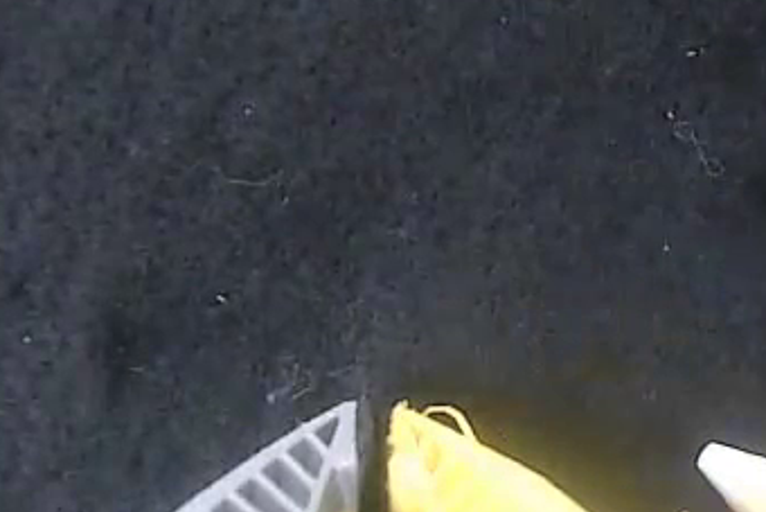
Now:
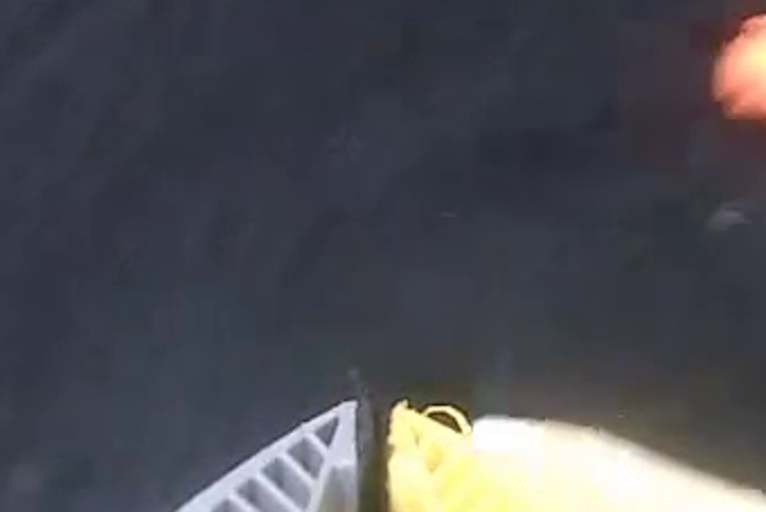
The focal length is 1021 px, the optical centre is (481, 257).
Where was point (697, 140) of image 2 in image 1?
out of view
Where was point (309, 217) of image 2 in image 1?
[570, 210]
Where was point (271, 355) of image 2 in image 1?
[503, 336]
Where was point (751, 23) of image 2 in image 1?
out of view
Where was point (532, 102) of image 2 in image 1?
out of view
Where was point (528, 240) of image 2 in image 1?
out of view
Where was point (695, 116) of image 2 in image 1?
out of view
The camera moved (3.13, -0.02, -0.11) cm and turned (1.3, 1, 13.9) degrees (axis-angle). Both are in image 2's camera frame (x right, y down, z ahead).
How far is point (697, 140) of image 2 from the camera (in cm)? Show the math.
Same point in image 1: out of view, so can't triangulate
Estimated depth: about 14.3 cm
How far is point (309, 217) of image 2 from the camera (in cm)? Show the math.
Same point in image 1: (570, 210)
Lens distortion: small
Corrected for the turn = (570, 210) rotated by (-1.3, -1, -13.9) degrees = (541, 215)
Disparity in x = 541 - 309 = 232 px
Pixels from centre = 541 - 481 = 60 px
Depth = (focal length * move right - pixels from centre * move ahead) / disparity = (1021 * 3.13 - 60 * (-0.11)) / 232 = (3195.73 - (-6.6)) / 232 = 3202.33 / 232 = 13.8 cm
